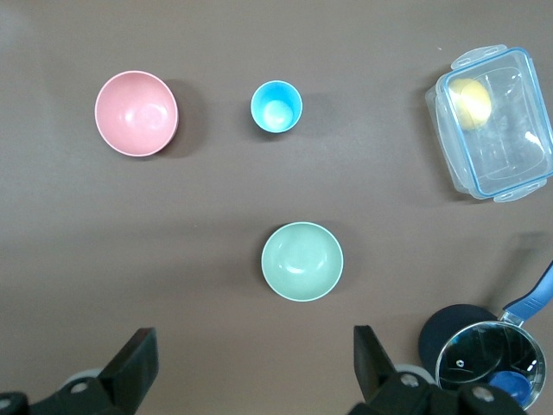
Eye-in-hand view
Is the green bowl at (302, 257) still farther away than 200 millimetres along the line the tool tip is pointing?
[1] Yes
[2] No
[1] Yes

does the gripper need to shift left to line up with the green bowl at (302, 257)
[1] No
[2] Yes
[1] No

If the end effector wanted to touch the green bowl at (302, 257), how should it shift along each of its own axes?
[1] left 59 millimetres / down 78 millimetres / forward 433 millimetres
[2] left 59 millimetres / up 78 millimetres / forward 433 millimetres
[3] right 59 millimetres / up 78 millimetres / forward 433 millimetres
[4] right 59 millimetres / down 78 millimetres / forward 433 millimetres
[4] right 59 millimetres / down 78 millimetres / forward 433 millimetres

